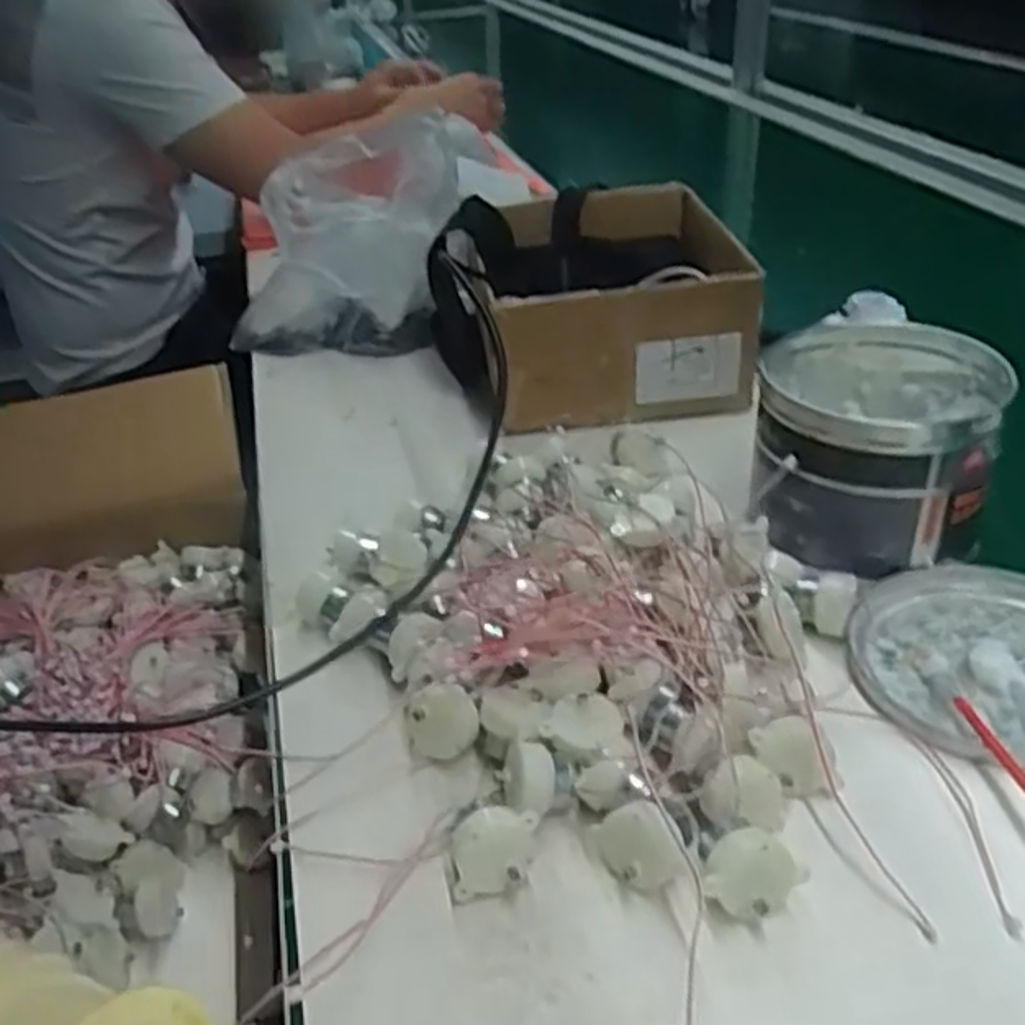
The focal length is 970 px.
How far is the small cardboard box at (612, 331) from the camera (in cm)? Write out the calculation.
Edges: (495, 306), (764, 306)
Physical span ≈ 20.9 cm
Apparent span = 764 − 495 = 269 px
Distance from the camera = focal length × physical span / apparent span = 970 × 20.9 / 269 = 75.4 cm
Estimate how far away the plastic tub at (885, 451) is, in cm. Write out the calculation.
Edges: (758, 389), (1018, 389)
Physical span ≈ 15.0 cm
Apparent span = 1018 − 758 = 260 px
Distance from the camera = focal length × physical span / apparent span = 970 × 15.0 / 260 = 56.0 cm
